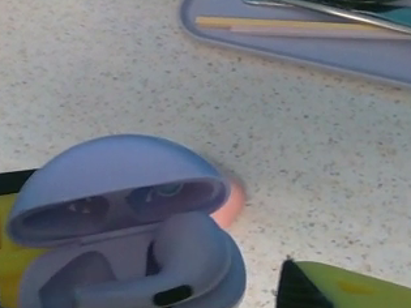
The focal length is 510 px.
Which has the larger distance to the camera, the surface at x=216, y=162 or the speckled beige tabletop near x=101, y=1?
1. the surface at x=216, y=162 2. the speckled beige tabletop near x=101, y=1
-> 2.
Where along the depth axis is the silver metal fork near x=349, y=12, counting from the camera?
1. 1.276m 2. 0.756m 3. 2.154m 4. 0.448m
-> 4.
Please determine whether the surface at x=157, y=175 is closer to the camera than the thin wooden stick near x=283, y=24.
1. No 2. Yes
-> 2.
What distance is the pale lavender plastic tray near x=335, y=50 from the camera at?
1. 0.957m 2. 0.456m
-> 2.
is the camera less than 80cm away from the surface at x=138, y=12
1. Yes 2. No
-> 1.
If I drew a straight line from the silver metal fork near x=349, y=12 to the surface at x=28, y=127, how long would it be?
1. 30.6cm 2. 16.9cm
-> 1.
